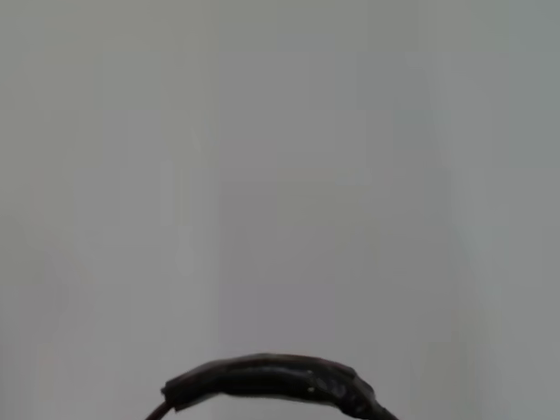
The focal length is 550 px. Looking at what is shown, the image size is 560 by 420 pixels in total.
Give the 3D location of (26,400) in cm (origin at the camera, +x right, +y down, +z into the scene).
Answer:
(-30.1, 22.7, 66.1)

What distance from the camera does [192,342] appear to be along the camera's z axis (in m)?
0.570

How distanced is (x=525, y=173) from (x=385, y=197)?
0.106 m

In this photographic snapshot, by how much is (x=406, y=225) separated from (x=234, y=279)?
0.190 metres

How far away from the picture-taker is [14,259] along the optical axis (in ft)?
2.255

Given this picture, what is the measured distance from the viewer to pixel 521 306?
1.286 ft

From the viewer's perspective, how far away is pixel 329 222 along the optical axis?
19.29 inches

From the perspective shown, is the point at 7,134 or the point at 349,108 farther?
the point at 7,134

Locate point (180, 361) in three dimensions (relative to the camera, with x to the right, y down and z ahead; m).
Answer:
(-0.104, 0.158, 0.573)

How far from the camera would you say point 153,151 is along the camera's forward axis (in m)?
0.601

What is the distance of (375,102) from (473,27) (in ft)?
0.300

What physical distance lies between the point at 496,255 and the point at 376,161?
0.119 m

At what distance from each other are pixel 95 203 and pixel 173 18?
226 millimetres

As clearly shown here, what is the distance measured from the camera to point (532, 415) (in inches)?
14.89

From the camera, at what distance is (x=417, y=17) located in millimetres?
449

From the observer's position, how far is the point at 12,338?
0.687 metres

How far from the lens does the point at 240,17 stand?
547 millimetres

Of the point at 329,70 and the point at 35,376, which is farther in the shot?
the point at 35,376

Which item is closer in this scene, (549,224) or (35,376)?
(549,224)

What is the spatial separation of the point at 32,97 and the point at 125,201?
183mm

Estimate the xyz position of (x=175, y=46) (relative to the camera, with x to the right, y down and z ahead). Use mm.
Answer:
(-111, -174, 591)
